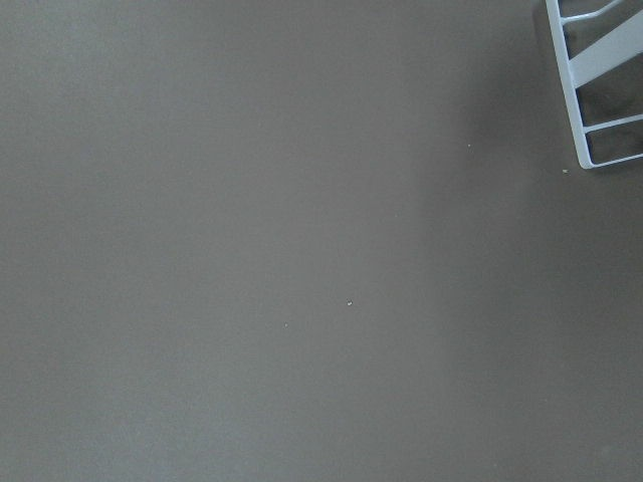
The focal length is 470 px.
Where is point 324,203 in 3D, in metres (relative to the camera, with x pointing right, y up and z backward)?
(0.001, 0.030, -0.349)

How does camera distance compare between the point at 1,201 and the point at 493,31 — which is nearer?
the point at 493,31

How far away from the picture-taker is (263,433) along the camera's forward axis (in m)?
0.360

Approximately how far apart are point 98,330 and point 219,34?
24.4 centimetres

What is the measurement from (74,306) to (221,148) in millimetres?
169

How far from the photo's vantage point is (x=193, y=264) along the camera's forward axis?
35.7 cm

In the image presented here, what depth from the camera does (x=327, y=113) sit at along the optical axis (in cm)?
34.6

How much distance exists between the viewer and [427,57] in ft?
1.115

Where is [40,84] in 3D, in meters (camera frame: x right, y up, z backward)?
(-0.216, 0.122, -0.357)

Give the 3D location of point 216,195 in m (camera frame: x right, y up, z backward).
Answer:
(-0.080, 0.037, -0.354)

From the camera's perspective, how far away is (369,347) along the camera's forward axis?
352mm

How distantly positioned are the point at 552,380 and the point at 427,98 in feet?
0.745

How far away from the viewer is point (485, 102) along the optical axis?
33.9 cm

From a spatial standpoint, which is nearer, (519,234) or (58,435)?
(519,234)

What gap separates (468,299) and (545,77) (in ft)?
0.556

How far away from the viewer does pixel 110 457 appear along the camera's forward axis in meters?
0.369

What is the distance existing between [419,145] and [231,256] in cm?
16.3

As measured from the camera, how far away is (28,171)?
361 mm

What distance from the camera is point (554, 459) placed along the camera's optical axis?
1.144ft

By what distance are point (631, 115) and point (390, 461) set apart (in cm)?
31.0
